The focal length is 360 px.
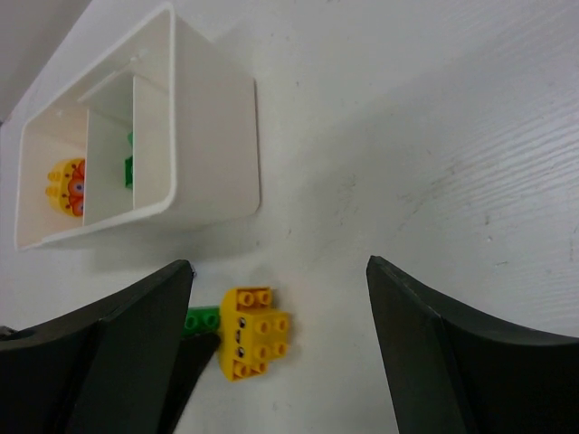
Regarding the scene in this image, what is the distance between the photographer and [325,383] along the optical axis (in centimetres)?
24.2

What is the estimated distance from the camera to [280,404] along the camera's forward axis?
0.858 ft

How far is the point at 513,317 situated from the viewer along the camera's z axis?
0.182 meters

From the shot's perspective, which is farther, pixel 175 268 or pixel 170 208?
pixel 170 208

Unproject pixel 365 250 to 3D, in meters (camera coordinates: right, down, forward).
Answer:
(0.049, 0.020, 0.234)

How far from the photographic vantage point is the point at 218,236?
319mm

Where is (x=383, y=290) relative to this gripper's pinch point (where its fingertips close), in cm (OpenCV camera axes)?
(3.8, 0.6, -2.3)

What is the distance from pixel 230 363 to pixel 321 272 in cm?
8.7

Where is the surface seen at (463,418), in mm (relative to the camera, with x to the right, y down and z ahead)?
(34, 40, 71)

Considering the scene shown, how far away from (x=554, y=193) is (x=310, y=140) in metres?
0.156

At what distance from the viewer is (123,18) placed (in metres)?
0.470

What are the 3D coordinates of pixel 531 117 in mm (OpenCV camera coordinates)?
(126, -53, 186)

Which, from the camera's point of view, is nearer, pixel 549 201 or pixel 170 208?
pixel 549 201

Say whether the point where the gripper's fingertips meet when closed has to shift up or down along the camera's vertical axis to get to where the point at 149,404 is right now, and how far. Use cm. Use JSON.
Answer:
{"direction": "down", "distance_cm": 3.7}

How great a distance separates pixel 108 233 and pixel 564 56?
0.323m

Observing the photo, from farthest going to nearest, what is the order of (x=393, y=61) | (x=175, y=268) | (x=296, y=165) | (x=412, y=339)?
(x=296, y=165) > (x=393, y=61) > (x=175, y=268) > (x=412, y=339)

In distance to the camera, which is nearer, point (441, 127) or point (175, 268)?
point (175, 268)

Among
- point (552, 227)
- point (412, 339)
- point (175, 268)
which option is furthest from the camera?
point (552, 227)

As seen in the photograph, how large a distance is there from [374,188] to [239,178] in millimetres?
99

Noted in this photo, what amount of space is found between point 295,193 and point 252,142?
2.23 inches

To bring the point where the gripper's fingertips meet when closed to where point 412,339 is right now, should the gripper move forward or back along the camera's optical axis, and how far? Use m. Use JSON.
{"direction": "back", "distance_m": 0.053}

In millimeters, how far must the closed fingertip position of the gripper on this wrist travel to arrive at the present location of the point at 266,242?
137

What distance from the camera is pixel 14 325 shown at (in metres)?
0.599

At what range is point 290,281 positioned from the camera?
0.267 metres

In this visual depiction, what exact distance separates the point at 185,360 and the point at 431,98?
223mm

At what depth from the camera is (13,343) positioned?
0.066m

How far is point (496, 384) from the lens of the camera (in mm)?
57
